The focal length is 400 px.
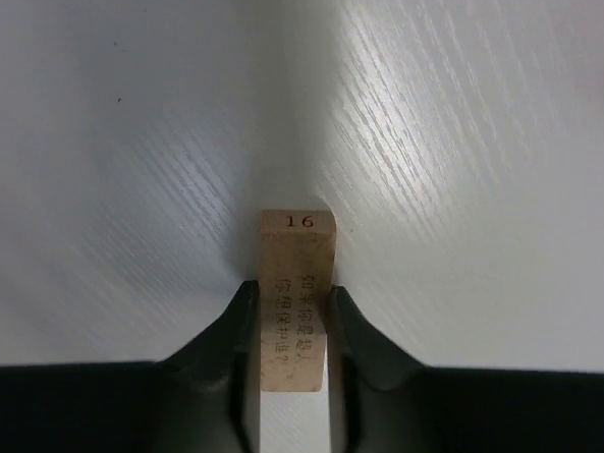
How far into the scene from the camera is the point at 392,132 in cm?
12.2

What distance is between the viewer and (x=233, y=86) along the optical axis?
113 mm

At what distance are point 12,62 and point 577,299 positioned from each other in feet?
0.684

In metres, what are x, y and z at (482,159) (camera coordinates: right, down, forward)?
(0.057, -0.021, 0.128)

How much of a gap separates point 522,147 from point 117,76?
0.122 metres

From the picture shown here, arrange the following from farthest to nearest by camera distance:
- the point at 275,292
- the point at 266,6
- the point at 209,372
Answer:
the point at 275,292
the point at 266,6
the point at 209,372

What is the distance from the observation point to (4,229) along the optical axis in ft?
0.428

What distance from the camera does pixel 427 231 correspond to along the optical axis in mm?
140

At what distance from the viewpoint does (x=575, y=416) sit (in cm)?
3.1

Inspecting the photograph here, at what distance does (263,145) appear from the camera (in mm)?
122

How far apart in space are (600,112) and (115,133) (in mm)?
146

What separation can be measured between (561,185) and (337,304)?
0.087m

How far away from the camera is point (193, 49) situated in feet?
0.354

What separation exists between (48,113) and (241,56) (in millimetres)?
58

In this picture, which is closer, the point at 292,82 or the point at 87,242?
the point at 292,82

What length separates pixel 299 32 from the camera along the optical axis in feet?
0.352

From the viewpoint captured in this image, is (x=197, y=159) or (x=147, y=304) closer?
(x=197, y=159)

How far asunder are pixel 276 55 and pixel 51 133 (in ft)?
0.228

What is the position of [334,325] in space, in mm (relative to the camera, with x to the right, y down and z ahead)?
(8, 26, 104)

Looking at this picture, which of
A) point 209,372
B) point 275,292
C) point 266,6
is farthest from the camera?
point 275,292

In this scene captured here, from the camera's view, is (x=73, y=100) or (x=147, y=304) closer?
(x=73, y=100)

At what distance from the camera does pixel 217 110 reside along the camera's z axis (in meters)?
0.116

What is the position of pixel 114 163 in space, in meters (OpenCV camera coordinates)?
(-0.057, -0.019, 0.122)
